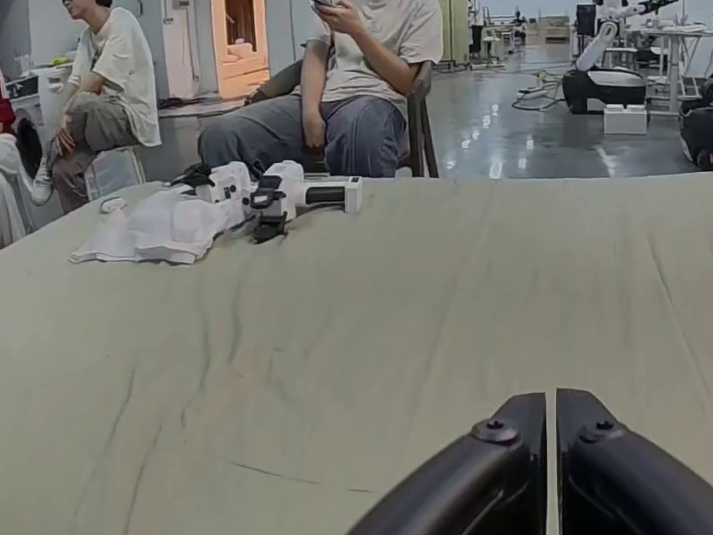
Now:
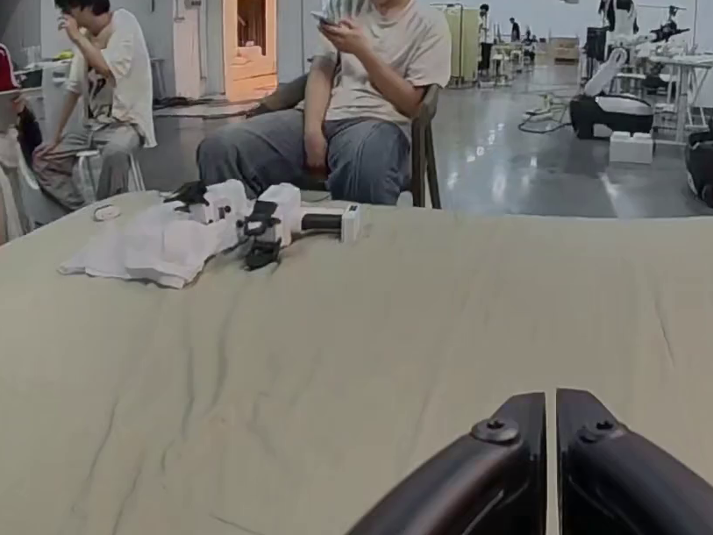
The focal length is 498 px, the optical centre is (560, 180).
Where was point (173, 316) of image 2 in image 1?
[185, 289]
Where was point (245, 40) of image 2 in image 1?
[234, 38]
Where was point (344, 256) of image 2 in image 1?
[348, 224]
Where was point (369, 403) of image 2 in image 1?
[380, 350]
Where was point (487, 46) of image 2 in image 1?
[477, 28]
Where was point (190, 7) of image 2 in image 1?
[178, 7]
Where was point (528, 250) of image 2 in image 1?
[526, 208]
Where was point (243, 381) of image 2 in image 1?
[258, 340]
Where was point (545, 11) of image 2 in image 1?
out of view
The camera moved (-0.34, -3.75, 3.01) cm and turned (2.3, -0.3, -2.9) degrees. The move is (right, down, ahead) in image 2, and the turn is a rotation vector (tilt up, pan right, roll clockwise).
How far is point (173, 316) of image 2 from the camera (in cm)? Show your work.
In image 1: (185, 289)
Lens distortion: too large to triangulate
Depth by eye ≈ 54.8 cm
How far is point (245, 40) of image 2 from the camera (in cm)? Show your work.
In image 1: (234, 38)
Lens distortion: too large to triangulate
Depth by eye ≈ 643.2 cm
